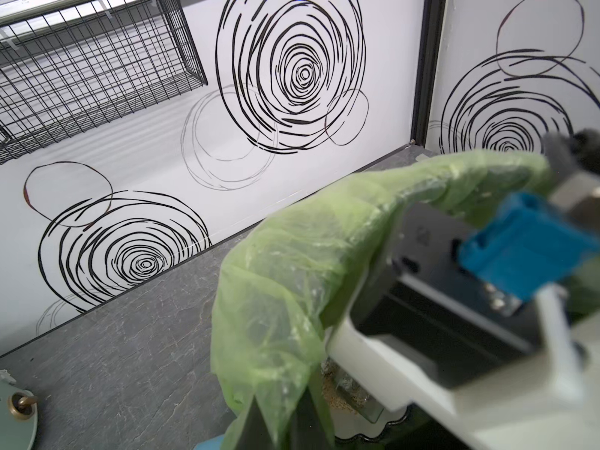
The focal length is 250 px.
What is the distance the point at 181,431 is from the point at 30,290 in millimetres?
410

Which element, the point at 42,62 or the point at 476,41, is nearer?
the point at 42,62

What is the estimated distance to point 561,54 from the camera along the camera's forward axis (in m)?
0.442

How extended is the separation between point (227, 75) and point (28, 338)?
644 mm

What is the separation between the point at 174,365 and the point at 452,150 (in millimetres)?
761

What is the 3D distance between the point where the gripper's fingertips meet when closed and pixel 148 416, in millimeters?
365

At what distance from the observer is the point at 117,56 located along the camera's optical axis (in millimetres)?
337

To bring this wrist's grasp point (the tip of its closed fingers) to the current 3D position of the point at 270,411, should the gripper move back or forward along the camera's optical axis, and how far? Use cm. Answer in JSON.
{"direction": "back", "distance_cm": 3.0}

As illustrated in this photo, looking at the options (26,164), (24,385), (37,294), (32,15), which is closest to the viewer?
(32,15)

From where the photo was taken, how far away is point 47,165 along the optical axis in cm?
37.3

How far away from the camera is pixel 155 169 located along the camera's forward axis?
45.8 cm

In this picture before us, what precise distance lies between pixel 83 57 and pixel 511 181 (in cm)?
48.3

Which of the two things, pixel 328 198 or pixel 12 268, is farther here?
pixel 12 268

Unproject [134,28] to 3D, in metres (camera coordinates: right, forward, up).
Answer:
(-0.233, 0.337, 0.258)

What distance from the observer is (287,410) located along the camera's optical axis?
0.064 m

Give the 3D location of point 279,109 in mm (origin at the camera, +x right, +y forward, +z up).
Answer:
(-44, 522, 223)

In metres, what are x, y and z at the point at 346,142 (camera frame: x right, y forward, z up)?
(0.113, 0.640, 0.192)

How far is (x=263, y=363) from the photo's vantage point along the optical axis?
70 mm

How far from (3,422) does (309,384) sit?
0.479 metres

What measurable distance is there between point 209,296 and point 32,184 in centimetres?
33.5

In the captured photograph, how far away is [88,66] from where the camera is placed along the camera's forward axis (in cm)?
33.1

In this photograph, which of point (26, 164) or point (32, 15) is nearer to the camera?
point (32, 15)

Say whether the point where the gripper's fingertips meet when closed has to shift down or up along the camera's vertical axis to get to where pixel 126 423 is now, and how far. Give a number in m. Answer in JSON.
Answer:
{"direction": "down", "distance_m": 0.205}

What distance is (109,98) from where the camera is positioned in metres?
0.355

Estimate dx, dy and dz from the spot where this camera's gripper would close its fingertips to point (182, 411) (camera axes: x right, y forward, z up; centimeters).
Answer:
(-15.2, 23.0, -18.4)

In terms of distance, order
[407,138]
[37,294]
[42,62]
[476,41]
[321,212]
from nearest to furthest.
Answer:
[321,212], [42,62], [37,294], [476,41], [407,138]

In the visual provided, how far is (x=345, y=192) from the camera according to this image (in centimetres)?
9.2
